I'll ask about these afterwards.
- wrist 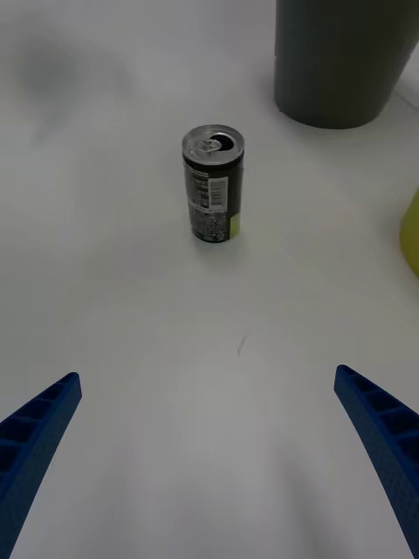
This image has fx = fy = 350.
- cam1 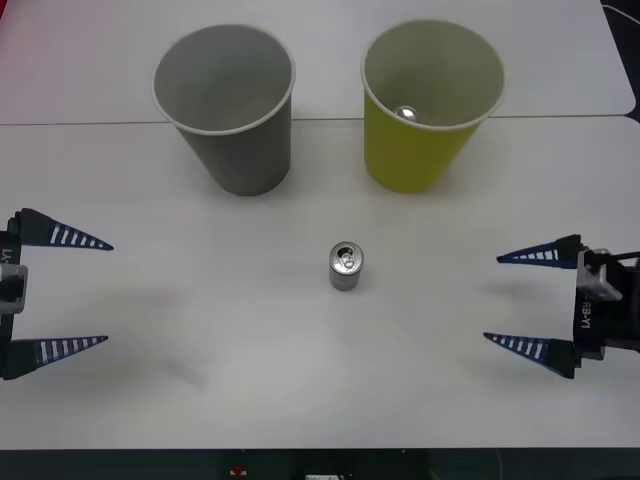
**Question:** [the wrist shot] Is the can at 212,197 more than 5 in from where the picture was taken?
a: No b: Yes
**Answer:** b

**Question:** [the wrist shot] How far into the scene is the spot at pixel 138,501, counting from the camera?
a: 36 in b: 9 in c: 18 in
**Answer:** b

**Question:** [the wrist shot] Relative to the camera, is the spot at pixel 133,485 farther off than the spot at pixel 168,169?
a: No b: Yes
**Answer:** a

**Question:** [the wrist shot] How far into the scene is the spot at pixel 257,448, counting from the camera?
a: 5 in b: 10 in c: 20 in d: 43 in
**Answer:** b

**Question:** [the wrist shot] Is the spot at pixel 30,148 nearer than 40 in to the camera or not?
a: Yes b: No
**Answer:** a

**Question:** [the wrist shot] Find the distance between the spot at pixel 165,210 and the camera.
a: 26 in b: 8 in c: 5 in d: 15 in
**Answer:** d

